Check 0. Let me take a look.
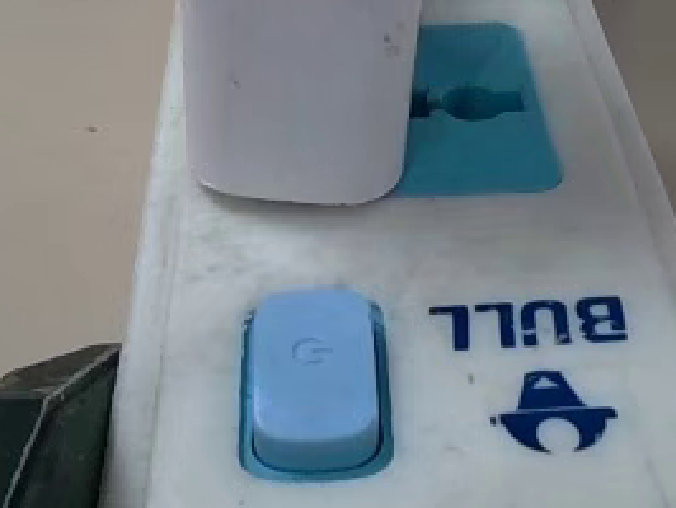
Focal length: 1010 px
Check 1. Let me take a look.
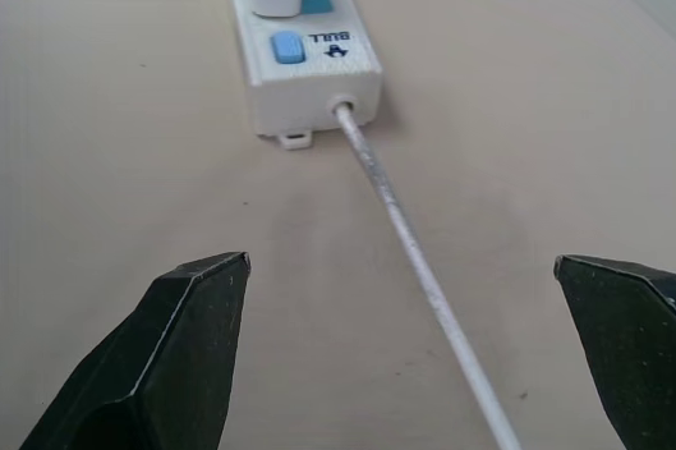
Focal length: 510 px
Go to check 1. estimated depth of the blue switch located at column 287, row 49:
22.0cm
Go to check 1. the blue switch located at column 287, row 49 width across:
1.4cm
